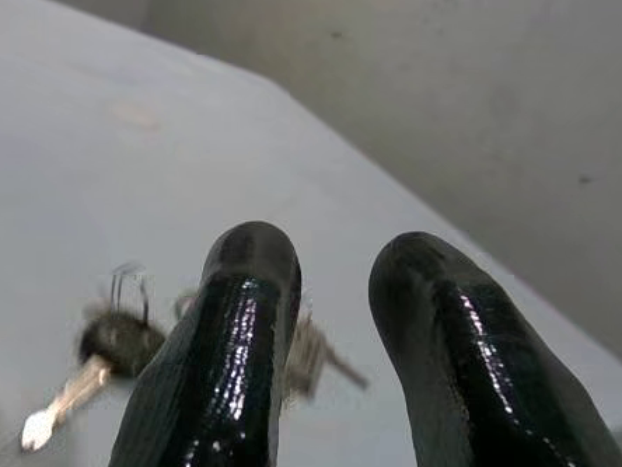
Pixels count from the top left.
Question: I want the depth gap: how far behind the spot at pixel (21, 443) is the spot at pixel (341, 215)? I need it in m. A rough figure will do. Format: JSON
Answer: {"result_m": 0.34}

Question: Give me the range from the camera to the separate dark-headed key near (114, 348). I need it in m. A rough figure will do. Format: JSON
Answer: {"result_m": 0.24}

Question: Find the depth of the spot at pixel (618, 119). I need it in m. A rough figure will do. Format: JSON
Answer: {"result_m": 0.80}

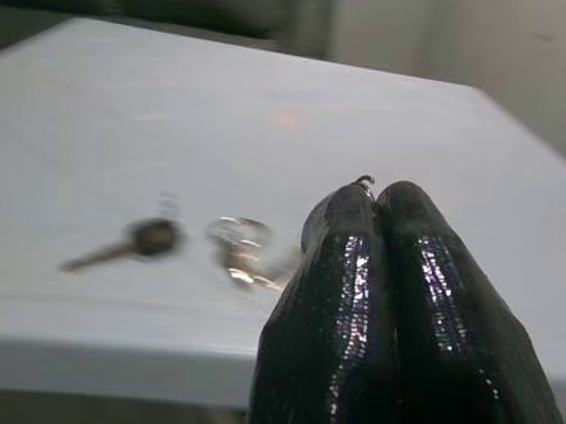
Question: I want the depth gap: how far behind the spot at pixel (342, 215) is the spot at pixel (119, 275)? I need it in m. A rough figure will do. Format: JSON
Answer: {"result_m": 0.25}

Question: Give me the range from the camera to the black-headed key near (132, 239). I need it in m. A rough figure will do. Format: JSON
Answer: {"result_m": 0.35}

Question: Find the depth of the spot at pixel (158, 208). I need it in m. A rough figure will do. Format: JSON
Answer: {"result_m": 0.40}

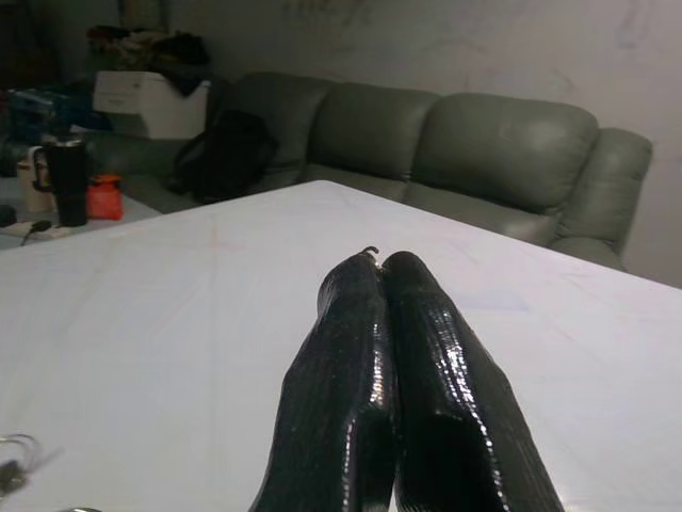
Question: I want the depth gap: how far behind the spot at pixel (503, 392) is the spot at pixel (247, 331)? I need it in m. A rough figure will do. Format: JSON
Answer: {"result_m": 0.30}

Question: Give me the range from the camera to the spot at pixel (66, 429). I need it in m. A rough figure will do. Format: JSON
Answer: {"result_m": 0.25}

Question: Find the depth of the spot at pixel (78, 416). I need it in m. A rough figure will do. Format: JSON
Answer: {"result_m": 0.26}

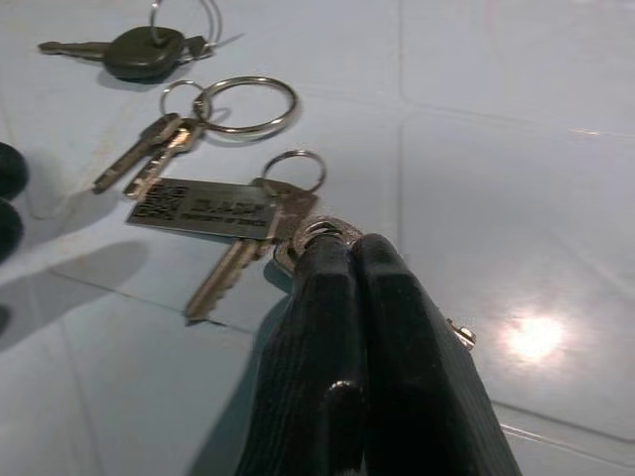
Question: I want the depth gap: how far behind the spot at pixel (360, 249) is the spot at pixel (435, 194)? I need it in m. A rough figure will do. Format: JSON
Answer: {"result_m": 0.02}

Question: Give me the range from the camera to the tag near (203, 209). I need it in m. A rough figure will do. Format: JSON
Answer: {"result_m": 0.13}

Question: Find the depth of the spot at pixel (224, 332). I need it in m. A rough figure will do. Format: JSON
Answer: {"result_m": 0.11}

